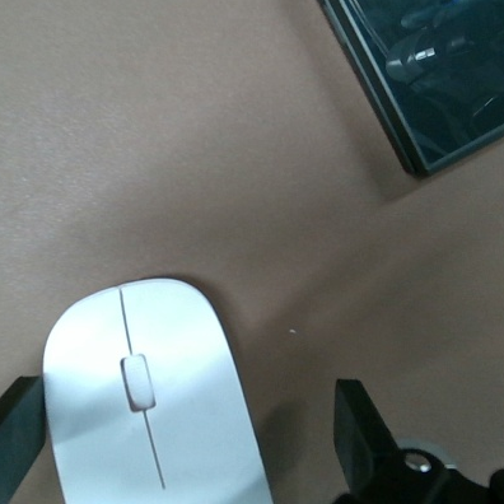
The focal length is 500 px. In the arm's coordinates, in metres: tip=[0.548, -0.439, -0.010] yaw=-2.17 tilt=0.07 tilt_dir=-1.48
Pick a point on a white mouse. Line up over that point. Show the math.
White mouse: pixel (150, 424)
Going straight down, the gripper lands at: (190, 390)
Gap right in the image ~ -0.011 m
Gap up in the image ~ -0.002 m
Image right, in the arm's axes = (cos(yaw), sin(yaw)) = (cos(-2.17), sin(-2.17)) = (-0.564, -0.826)
Image up, in the arm's axes = (-sin(yaw), cos(yaw)) = (0.826, -0.564)
Move = gap right * image right + gap up * image up = -0.011 * (-0.564, -0.826) + (-0.002) * (0.826, -0.564) = (0.005, 0.010) m
New position = tip + move = (0.548, -0.439) + (0.005, 0.010) = (0.553, -0.429) m
Distance to move = sqrt(0.005**2 + 0.010**2) = 0.011 m
Already lined up (within 0.02 m)? 0.011 < 0.02, so yes
